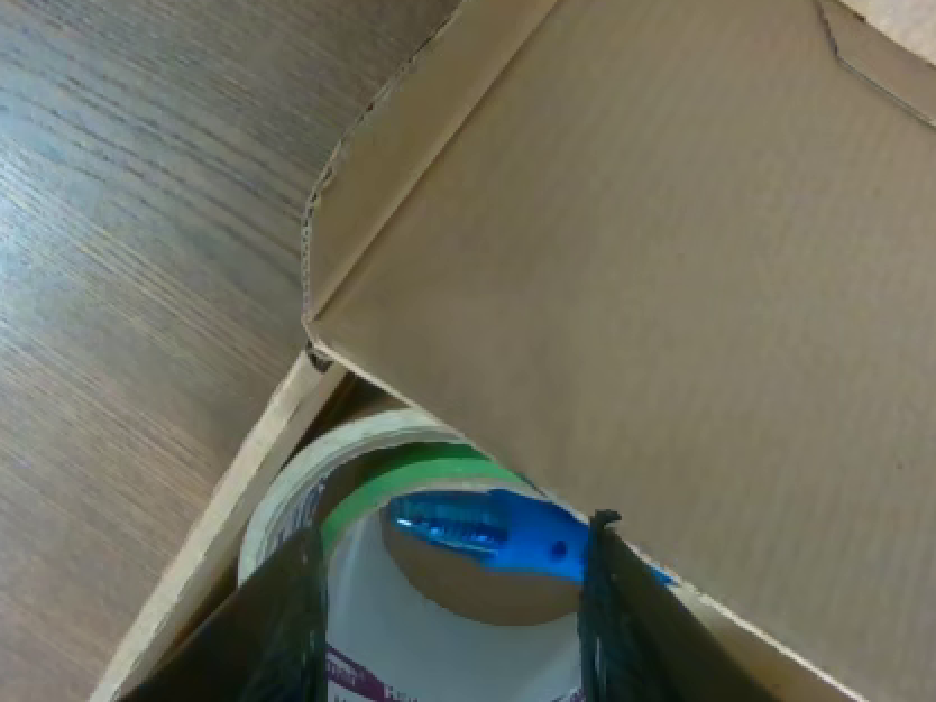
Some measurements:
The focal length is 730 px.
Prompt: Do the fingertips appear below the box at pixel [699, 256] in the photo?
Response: Yes

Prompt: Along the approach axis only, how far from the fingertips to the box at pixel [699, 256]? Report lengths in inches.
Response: 1.9 in

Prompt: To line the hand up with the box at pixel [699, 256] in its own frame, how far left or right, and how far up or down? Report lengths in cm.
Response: Right: 4.3 cm, then up: 2.4 cm

